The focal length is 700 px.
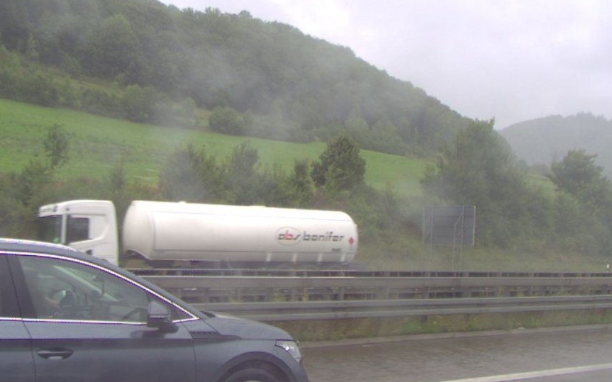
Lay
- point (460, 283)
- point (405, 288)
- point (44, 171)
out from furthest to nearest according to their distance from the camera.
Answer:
point (44, 171) → point (405, 288) → point (460, 283)

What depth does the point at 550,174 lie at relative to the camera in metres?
74.4

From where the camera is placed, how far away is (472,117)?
205 feet

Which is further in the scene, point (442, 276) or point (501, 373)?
point (442, 276)

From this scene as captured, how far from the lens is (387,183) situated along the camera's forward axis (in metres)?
53.6

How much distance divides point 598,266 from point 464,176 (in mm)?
35574

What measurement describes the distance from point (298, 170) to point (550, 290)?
3132 centimetres

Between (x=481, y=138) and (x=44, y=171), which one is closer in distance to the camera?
(x=44, y=171)

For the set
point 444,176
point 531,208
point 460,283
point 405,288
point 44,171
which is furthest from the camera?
point 531,208

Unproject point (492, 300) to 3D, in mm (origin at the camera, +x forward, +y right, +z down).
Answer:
(15651, 3945, 2284)

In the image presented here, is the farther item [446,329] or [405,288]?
[405,288]

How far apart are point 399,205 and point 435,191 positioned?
191 inches

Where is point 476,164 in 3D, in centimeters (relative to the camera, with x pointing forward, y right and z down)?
(5775, 1306, -182)

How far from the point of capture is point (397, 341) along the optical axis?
14.0 meters

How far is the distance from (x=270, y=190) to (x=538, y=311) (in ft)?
91.3

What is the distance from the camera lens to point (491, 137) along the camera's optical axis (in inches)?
2434

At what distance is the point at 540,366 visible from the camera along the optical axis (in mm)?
10177

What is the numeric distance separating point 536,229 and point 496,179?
207 inches

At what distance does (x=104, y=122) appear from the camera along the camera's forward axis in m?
22.6

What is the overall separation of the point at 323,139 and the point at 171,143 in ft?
53.6

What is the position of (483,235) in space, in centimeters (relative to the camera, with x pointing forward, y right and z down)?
(5650, 1342, 341)

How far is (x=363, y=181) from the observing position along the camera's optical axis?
174ft

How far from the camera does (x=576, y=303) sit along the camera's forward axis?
18.8 m
